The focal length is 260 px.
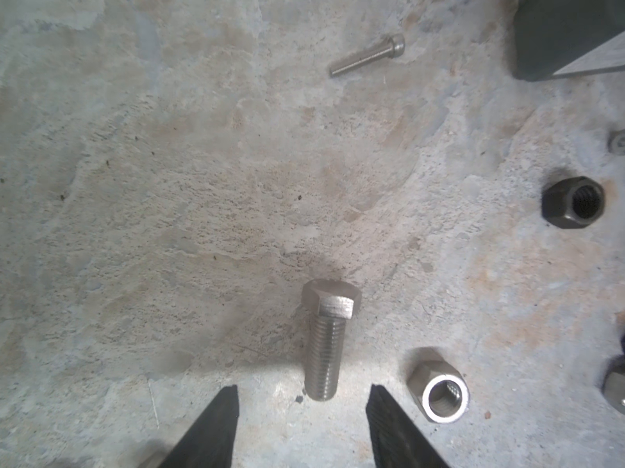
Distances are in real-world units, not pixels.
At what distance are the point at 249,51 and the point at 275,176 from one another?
2.10 inches

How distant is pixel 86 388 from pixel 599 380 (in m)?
0.257

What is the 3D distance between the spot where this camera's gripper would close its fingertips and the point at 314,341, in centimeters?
2.8

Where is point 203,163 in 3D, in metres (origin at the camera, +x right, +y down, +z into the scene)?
(-0.050, -0.030, 0.120)

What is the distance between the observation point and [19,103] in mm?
113

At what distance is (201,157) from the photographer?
0.394 ft

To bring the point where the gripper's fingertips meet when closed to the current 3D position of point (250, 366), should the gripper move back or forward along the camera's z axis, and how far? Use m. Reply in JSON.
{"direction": "forward", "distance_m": 0.031}

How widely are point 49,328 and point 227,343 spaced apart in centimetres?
8.0

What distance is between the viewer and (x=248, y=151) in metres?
0.122

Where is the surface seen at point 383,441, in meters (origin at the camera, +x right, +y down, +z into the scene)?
(0.022, 0.061, 0.080)

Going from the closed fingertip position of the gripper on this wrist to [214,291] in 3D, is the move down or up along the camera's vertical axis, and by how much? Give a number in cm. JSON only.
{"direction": "up", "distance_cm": 3.0}

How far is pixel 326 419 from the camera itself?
0.127 meters

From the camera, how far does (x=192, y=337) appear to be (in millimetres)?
120

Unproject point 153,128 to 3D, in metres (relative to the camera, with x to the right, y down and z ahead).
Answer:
(-0.072, -0.044, 0.118)

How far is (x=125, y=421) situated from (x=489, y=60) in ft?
0.771

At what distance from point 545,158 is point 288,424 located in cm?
17.6

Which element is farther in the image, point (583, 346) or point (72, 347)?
point (583, 346)

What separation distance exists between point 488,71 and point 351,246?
10.2 centimetres

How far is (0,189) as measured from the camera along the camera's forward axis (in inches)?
4.44

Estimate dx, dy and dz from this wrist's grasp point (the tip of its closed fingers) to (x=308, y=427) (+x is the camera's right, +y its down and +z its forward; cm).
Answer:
(0.1, 3.4, 3.4)

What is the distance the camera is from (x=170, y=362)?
120 mm

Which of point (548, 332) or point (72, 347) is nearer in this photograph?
point (72, 347)

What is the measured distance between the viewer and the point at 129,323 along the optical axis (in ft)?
0.387

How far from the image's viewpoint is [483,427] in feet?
0.439
